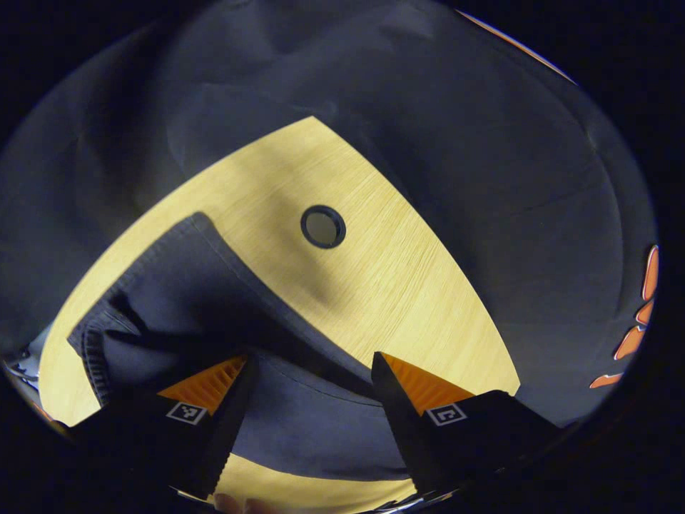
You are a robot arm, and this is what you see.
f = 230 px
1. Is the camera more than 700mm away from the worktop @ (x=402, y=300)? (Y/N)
N
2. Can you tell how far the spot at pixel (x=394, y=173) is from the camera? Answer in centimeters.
42cm
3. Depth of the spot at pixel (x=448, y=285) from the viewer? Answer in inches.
17in
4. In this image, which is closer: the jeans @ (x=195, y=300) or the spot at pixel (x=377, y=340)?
The jeans @ (x=195, y=300)
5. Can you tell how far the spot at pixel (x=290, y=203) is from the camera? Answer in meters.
0.29m
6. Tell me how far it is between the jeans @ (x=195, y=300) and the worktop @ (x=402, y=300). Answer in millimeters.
291mm
